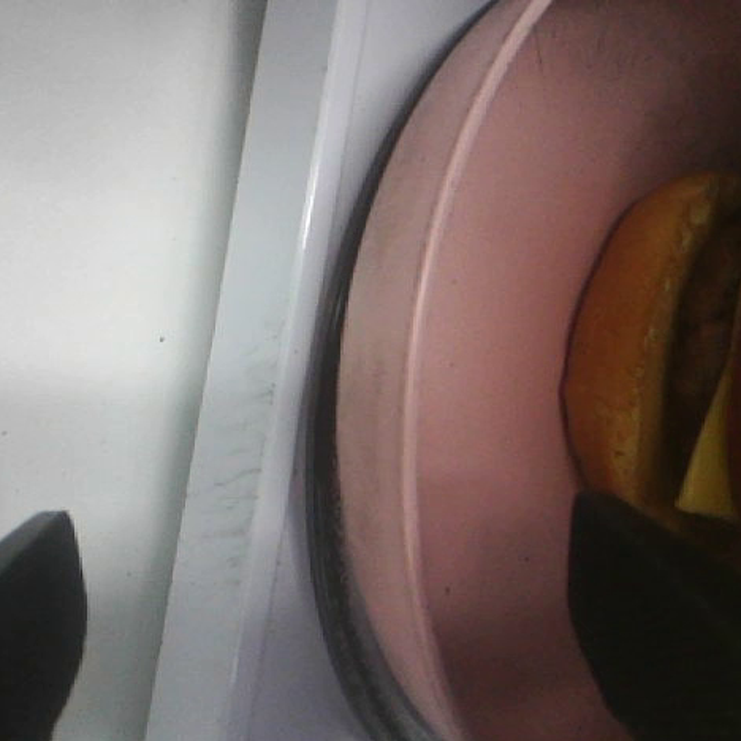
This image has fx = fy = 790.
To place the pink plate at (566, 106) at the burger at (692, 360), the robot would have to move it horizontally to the right in the image.
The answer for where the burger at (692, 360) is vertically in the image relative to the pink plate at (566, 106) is down.
